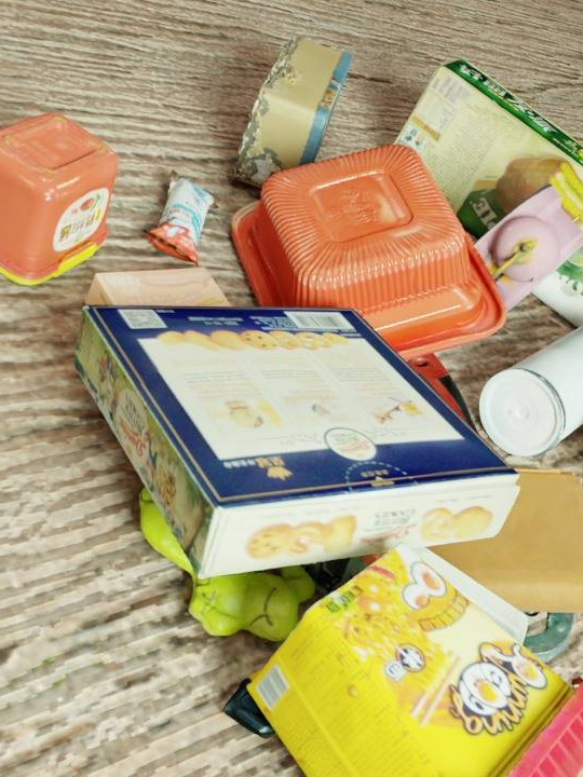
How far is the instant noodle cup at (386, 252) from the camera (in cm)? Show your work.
Edges: (254, 299), (469, 236)
Actual span ≈ 15.9 cm
Apparent span = √((469 - 254)² + (299 - 236)²) = 224 px
Focal length ≈ 990 px
Depth = focal length · actual span / apparent span = 990 · 15.9 / 224 = 70.3 cm
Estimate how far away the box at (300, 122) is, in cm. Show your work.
Edges: (312, 40), (256, 187)
Actual span ≈ 13.6 cm
Apparent span = √((312 - 256)² + (187 - 40)²) = 157 px
Depth = focal length · actual span / apparent span = 990 · 13.6 / 157 = 85.8 cm
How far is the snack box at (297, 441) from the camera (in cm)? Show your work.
Edges: (137, 475), (518, 475)
Actual span ≈ 20.5 cm
Apparent span = 518 - 137 = 381 px
Depth = focal length · actual span / apparent span = 990 · 20.5 / 381 = 53.3 cm
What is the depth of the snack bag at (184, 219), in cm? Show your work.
Edges: (198, 186), (168, 254)
Actual span ≈ 5.5 cm
Apparent span = √((198 - 168)² + (254 - 186)²) = 74 px
Depth = focal length · actual span / apparent span = 990 · 5.5 / 74 = 73.6 cm
